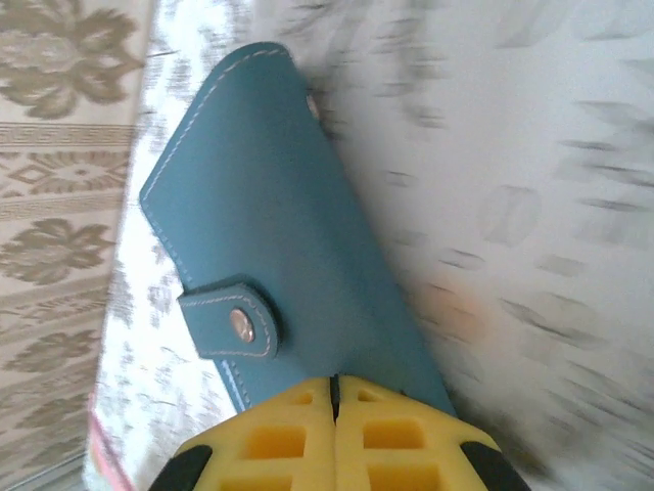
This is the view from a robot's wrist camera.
- distance the blue wallet at (x=271, y=225) and the surface at (x=155, y=93)
[A] 37 mm [B] 52 mm [C] 73 mm [D] 103 mm
- [D] 103 mm
- distance the surface at (x=352, y=294) and the surface at (x=470, y=136)
[A] 38 mm [B] 19 mm
- [A] 38 mm
- distance the surface at (x=266, y=62) and the surface at (x=51, y=289)
[A] 1314 mm [B] 286 mm [C] 613 mm
- [B] 286 mm
- distance the surface at (x=477, y=205) and the surface at (x=549, y=198)
[mm]
- 12 mm
- Does the surface at (x=470, y=136) appear deeper in the image than the blue wallet at (x=271, y=225)?
[A] No [B] Yes
- [A] No
- What's the camera's distance to the surface at (x=51, y=289)?
[A] 201 mm [B] 288 mm
- [B] 288 mm
- How far away from the viewer does the surface at (x=155, y=93) sit?
[A] 40 mm [B] 316 mm [C] 80 mm [D] 159 mm
- [D] 159 mm
